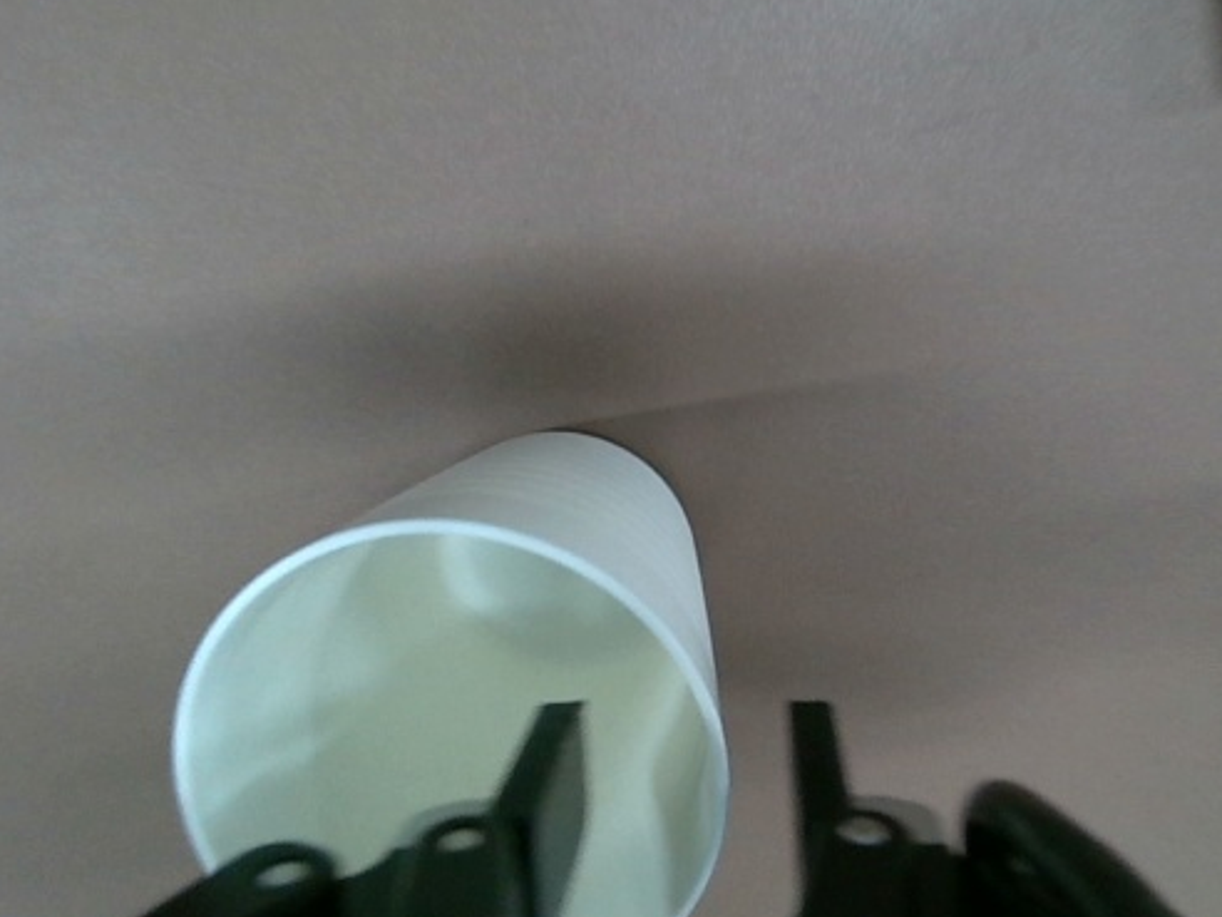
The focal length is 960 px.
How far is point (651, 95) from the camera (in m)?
0.18
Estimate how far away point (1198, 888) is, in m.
0.23
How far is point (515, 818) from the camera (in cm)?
12.5
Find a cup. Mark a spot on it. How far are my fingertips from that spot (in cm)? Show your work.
Where the fingertips would meet: at (675, 751), depth ≈ 16.4 cm
Cup: at (366, 689), depth ≈ 17.4 cm
Ahead = object depth - fingertip depth = 17.4 - 16.4 = 1.0 cm
Right of the fingertips ≈ -5.7 cm
Down from the fingertips ≈ -0.7 cm
Distance = sqrt(ahead^2 + right^2 + down^2) = sqrt(1.0^2 + (-5.7)^2 + (-0.7)^2) = 5.8 cm
